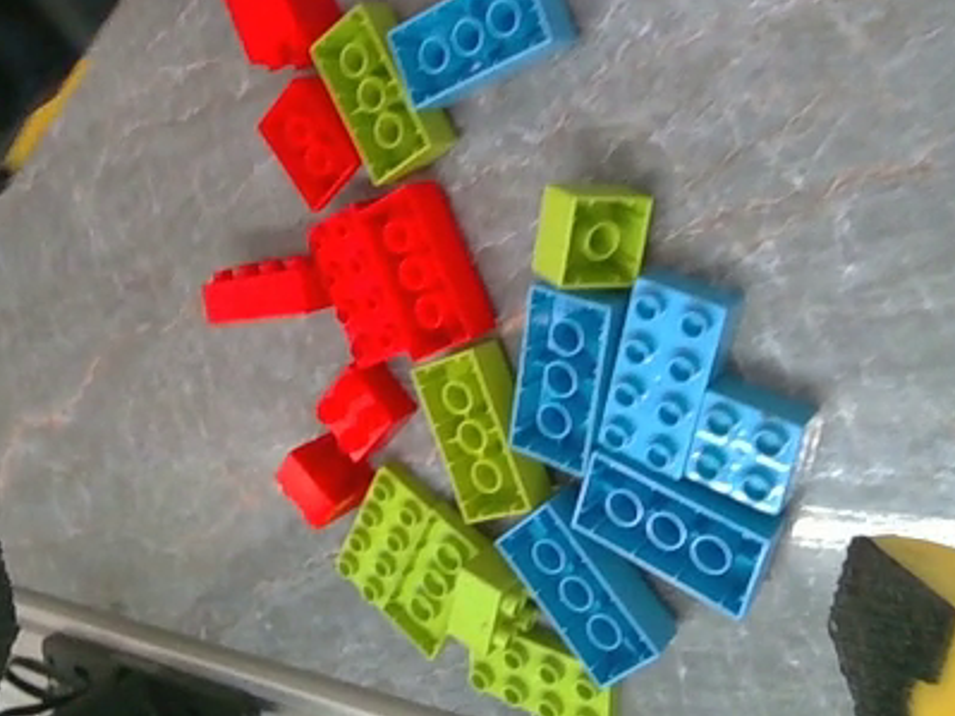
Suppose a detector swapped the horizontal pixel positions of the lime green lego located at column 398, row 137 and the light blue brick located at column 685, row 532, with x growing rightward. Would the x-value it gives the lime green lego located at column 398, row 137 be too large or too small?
Too large.
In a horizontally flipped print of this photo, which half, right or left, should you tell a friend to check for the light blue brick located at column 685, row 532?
Left.
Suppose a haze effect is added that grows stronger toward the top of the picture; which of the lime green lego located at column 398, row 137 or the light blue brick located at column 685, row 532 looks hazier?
The lime green lego.
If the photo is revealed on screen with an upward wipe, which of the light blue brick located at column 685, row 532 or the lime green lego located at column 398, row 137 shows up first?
The light blue brick.
